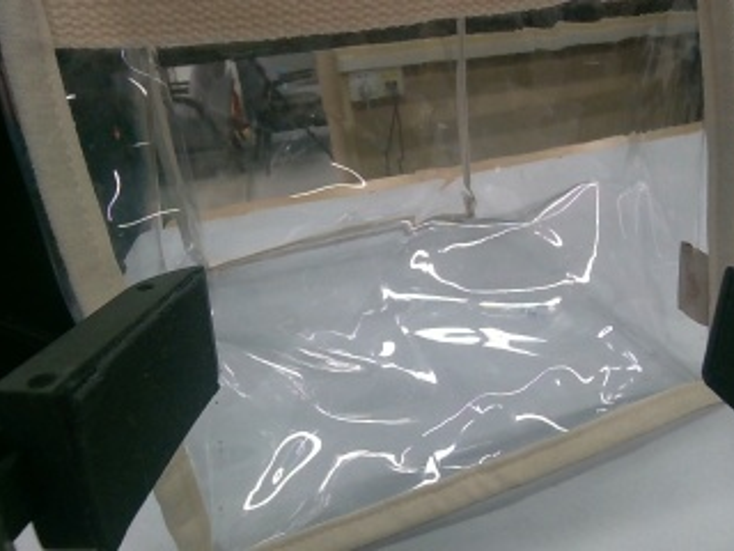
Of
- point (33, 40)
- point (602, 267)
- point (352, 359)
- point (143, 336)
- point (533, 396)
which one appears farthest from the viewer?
point (602, 267)

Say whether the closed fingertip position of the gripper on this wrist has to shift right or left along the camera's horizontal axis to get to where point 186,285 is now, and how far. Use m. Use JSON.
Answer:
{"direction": "left", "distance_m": 0.048}

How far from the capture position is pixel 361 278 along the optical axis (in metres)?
0.32

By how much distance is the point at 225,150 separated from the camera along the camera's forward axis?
0.47 metres

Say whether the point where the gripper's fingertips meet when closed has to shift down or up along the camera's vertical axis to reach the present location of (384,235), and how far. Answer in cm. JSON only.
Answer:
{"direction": "up", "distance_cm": 3.2}

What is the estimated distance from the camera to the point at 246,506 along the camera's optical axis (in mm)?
178

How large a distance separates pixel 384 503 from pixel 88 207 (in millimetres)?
122

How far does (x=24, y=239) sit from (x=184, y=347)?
46.94 inches

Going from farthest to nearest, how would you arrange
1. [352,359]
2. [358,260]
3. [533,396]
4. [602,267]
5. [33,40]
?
1. [358,260]
2. [602,267]
3. [352,359]
4. [533,396]
5. [33,40]

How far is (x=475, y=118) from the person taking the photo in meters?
0.51

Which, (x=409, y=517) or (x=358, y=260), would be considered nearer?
(x=409, y=517)

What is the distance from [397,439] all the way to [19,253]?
3.752ft

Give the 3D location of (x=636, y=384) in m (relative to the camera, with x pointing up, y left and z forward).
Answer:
(-0.048, -0.118, 0.208)

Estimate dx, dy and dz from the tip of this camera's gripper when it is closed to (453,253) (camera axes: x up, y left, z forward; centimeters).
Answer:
(1.7, -4.1, 22.8)

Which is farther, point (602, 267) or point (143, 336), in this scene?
point (602, 267)

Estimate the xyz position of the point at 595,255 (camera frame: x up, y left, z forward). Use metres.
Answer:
(0.013, -0.149, 0.313)

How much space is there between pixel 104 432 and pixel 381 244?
0.30 metres

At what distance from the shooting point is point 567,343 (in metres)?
0.24

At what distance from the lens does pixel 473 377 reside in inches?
8.78

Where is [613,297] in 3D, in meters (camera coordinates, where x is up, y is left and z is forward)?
(-0.012, -0.138, 0.267)

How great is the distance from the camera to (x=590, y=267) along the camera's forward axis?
30.0 centimetres

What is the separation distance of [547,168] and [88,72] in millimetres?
435

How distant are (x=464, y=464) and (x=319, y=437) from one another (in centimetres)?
5.9

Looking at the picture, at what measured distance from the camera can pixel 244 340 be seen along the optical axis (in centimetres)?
27.2

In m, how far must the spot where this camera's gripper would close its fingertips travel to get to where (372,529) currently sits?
0.09

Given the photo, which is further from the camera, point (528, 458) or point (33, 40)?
point (528, 458)

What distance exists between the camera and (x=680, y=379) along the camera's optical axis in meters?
0.20
